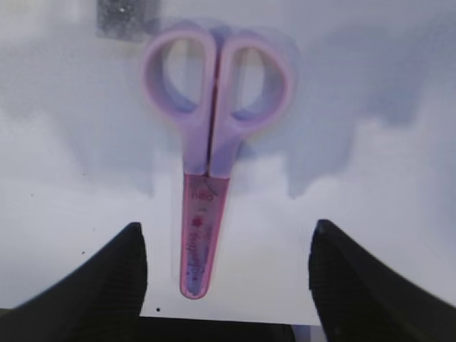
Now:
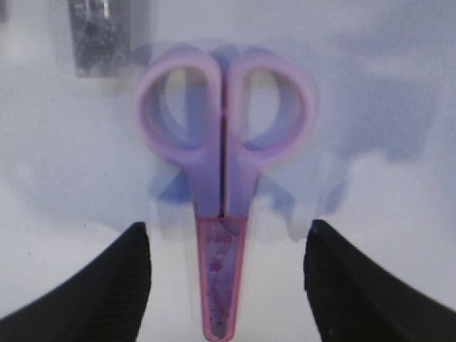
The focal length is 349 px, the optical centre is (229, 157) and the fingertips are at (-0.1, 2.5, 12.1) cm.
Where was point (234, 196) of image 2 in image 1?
[218, 158]
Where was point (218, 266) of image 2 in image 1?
[199, 222]
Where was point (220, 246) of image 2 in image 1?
[202, 203]
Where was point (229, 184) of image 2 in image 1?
[215, 147]
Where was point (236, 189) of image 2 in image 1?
[220, 152]
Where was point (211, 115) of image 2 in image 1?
[204, 84]
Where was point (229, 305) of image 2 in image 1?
[206, 261]
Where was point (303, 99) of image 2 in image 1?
[283, 78]
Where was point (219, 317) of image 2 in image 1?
[195, 272]
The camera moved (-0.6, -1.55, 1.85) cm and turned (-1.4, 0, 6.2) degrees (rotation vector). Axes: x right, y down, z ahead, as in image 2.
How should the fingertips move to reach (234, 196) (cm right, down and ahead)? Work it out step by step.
Same point in image 1: (218, 158)
Lens distortion: small
With the camera's turn undone = (218, 158) rotated by (1.4, 0, -6.2) degrees = (218, 151)
Shift in y = 151 - 196 = -45 px
Pixels from centre = 151 - 157 = -6 px
Depth = (focal length * move down - pixels from centre * move ahead) / shift = (349 * (-1.55) - (-6) * 1.85) / (-45) = (-540.95 - (-11.1)) / (-45) = -529.85 / (-45) = 11.8 cm
Right of the camera = (x - centre x) * depth / focal length = (234 - 229) * 11.8 / 349 = 0.2 cm
Down from the camera = (y - centre y) * depth / focal length = (196 - 157) * 11.8 / 349 = 1.3 cm
From the fingertips = (right, down, depth) - fingertips = (0.2, 1.3, 11.8) - (-0.1, 2.5, 12.1) = (0.3, -1.2, -0.3) cm
If I closed now, would that point be between the fingertips? maybe
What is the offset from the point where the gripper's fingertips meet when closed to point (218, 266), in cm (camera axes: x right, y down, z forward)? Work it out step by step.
Same point in image 1: (199, 222)
Lens distortion: small
With the camera's turn undone = (199, 222) rotated by (1.4, 0, -6.2) degrees = (206, 216)
Shift in y = 216 - 266 = -50 px
Pixels from centre = 216 - 157 = 59 px
Depth = (focal length * move down - pixels from centre * move ahead) / shift = (349 * (-1.55) - 59 * 1.85) / (-50) = (-540.95 - 109.15) / (-50) = -650.1 / (-50) = 13.0 cm
Right of the camera = (x - centre x) * depth / focal length = (218 - 229) * 13.0 / 349 = -0.4 cm
Down from the camera = (y - centre y) * depth / focal length = (266 - 157) * 13.0 / 349 = 4.1 cm
From the fingertips = (right, down, depth) - fingertips = (-0.4, 4.1, 13.0) - (-0.1, 2.5, 12.1) = (-0.3, 1.6, 0.9) cm
If I closed now, would that point be between the fingertips? maybe
